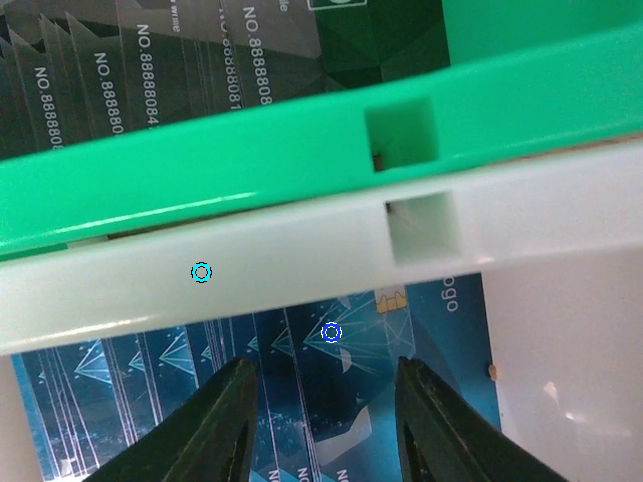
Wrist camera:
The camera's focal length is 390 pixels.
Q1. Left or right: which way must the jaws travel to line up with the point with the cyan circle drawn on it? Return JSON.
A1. {"estimate": "left"}

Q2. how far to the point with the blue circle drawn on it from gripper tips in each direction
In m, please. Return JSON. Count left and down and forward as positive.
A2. {"left_m": -0.001, "down_m": -0.006, "forward_m": 0.012}

